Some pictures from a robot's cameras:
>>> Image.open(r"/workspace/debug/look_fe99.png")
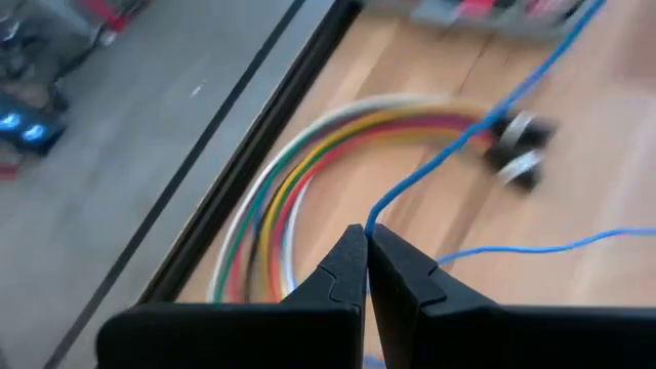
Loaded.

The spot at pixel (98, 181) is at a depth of 1.79 meters.
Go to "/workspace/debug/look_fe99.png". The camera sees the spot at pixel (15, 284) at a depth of 1.71 meters.
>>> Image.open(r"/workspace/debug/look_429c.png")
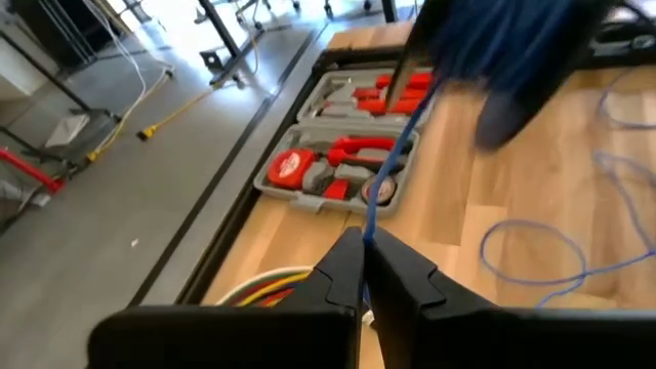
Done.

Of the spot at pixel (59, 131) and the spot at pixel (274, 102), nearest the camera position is the spot at pixel (274, 102).
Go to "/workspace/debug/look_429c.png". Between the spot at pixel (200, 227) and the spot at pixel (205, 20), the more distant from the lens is the spot at pixel (205, 20).
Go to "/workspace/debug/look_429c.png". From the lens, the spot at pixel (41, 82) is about 3.63 meters away.
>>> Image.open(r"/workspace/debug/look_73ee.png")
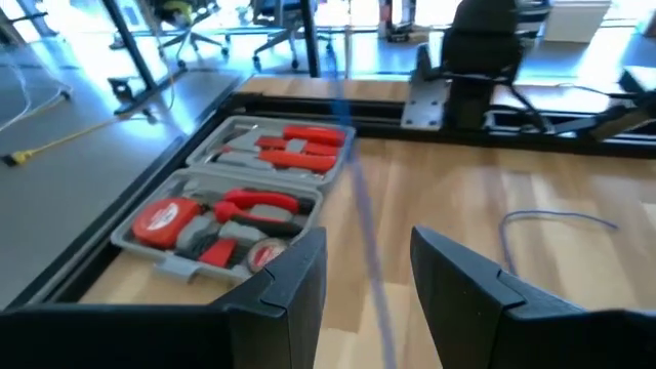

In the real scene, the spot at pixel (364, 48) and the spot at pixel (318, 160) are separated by 2.71 meters, point to point.
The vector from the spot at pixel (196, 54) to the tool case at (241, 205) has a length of 3.22 meters.
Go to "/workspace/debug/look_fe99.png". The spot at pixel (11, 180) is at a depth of 2.13 meters.
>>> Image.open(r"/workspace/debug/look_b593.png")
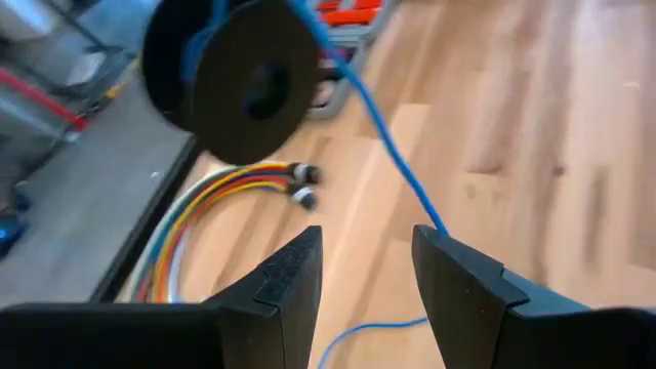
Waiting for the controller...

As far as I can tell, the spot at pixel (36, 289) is 1.80 meters from the camera.
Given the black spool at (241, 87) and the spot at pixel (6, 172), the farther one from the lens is the spot at pixel (6, 172).
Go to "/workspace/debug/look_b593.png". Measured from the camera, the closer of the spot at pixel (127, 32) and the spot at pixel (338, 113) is the spot at pixel (338, 113).
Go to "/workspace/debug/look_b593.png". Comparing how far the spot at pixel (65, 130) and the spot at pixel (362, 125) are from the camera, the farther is the spot at pixel (65, 130).
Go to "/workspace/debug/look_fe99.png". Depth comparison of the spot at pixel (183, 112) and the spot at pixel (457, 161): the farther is the spot at pixel (183, 112).
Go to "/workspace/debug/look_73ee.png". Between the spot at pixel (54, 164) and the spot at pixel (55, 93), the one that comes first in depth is the spot at pixel (54, 164).
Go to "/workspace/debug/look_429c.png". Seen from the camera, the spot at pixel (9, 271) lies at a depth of 1.99 meters.
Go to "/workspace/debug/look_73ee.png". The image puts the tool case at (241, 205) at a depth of 0.37 meters.
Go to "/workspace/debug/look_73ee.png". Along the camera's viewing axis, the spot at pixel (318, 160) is 0.41 meters out.
